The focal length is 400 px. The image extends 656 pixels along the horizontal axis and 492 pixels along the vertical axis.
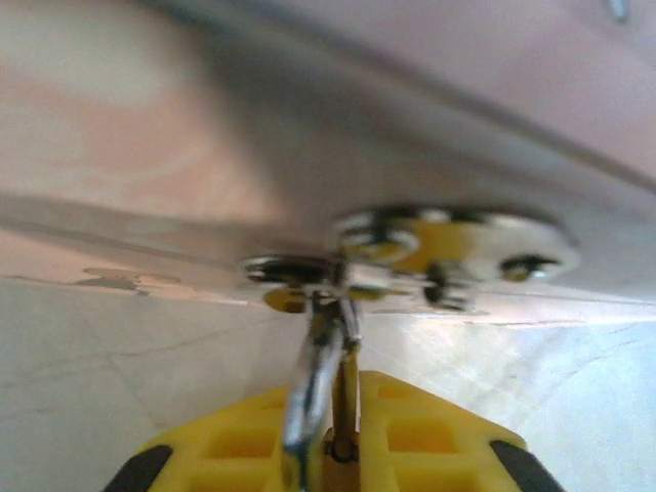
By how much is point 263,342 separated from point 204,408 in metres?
0.020

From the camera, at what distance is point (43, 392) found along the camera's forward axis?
76mm

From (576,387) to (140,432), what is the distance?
0.154 metres

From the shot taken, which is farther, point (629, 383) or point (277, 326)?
point (629, 383)

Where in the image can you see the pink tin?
(309,123)

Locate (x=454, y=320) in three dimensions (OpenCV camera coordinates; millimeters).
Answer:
(42, 23, 128)

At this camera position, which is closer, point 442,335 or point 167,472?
point 167,472

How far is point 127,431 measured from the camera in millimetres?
81

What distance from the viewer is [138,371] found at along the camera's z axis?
0.278 ft

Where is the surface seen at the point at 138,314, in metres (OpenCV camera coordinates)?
(-0.040, 0.015, 0.087)

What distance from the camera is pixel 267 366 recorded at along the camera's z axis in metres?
0.098

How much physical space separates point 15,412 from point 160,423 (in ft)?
0.085

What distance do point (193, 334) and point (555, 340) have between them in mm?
136

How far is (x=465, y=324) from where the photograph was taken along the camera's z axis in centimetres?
13.3

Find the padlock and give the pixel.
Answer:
[316, 374]

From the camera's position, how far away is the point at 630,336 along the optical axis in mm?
181

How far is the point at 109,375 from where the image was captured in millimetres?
82

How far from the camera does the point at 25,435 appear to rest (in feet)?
0.241

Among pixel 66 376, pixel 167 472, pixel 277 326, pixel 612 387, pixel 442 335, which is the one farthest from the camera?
pixel 612 387
